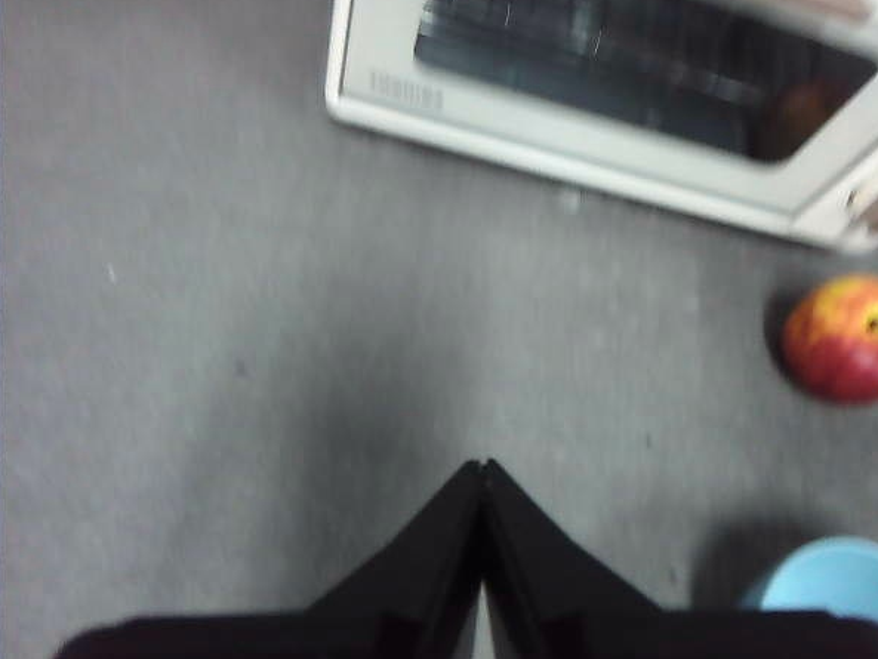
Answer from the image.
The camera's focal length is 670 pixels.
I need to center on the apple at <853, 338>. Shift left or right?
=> right
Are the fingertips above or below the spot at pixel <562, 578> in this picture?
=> Above.
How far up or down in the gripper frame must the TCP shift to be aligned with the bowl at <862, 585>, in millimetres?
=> down by 151
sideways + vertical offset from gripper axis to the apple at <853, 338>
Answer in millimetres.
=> right by 211, down by 60
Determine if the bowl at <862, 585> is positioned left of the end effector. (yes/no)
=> No.
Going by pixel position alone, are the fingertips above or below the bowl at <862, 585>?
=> Above.
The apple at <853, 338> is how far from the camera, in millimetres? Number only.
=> 385
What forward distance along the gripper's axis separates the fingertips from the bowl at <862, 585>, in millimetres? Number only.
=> 159
